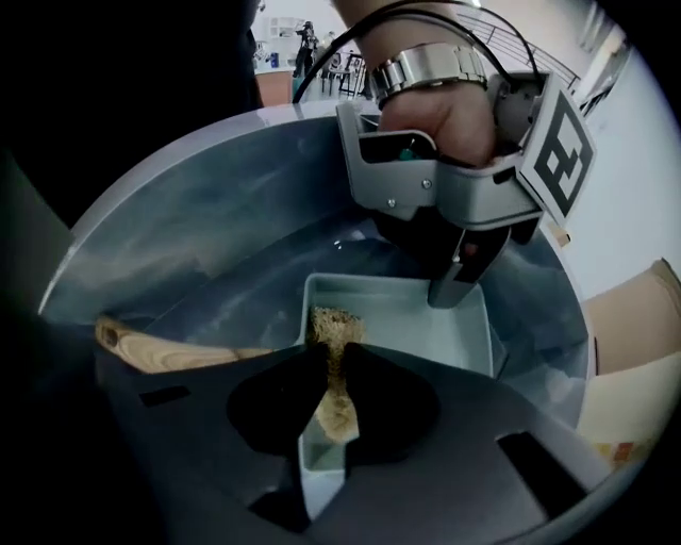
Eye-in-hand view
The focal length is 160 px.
Determine whether the spot at column 208, row 184 is located at a distance greater than 140 millimetres from the camera.
a: Yes b: No
b: No
Which one is closer up, the spot at column 438, row 141 or the spot at column 233, row 353?
a: the spot at column 438, row 141 b: the spot at column 233, row 353
a: the spot at column 438, row 141
Estimate the real-world distance between the spot at column 309, row 280 and the spot at column 208, row 184.
a: 48 millimetres b: 98 millimetres c: 34 millimetres d: 68 millimetres
b: 98 millimetres
Of the spot at column 276, row 280 and the spot at column 310, row 129, which one is farther from the camera?
a: the spot at column 276, row 280 b: the spot at column 310, row 129
a: the spot at column 276, row 280
Note to self: check how much farther the spot at column 309, row 280 is from the camera than the spot at column 216, row 158.
a: 53 millimetres b: 100 millimetres
a: 53 millimetres
